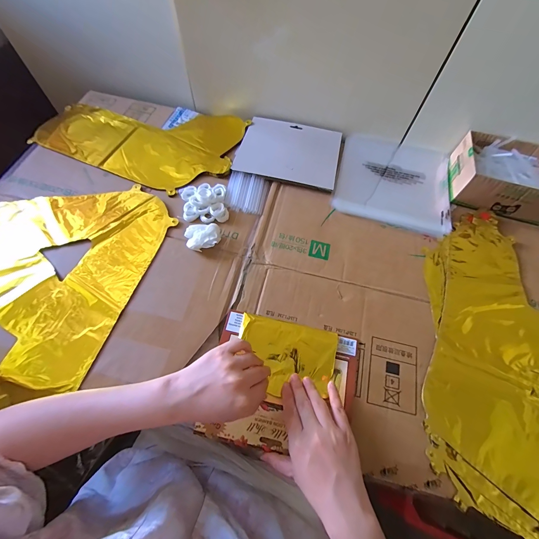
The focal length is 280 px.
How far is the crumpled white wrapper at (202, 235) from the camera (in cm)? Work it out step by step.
Opposite edges: (184, 234), (220, 234)
True size ≈ 5.9 cm
Size in the image = 220 - 184 = 36 px
Distance = focal length × true size / size in the image = 280 × 5.9 / 36 = 45.9 cm
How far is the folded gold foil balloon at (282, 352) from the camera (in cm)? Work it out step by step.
Opposite edges: (238, 338), (337, 338)
True size ≈ 13.8 cm
Size in the image = 337 - 238 = 99 px
Distance = focal length × true size / size in the image = 280 × 13.8 / 99 = 39.0 cm
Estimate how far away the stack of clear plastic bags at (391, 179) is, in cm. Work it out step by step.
Opposite edges: (338, 176), (450, 201)
True size ≈ 22.9 cm
Size in the image = √((450 - 338)² + (201 - 176)²) = 115 px
Distance = focal length × true size / size in the image = 280 × 22.9 / 115 = 55.8 cm
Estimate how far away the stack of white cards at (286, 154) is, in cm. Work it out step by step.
Opposite edges: (240, 143), (337, 164)
True size ≈ 19.6 cm
Size in the image = √((337 - 240)² + (164 - 143)²) = 99 px
Distance = focal length × true size / size in the image = 280 × 19.6 / 99 = 55.4 cm
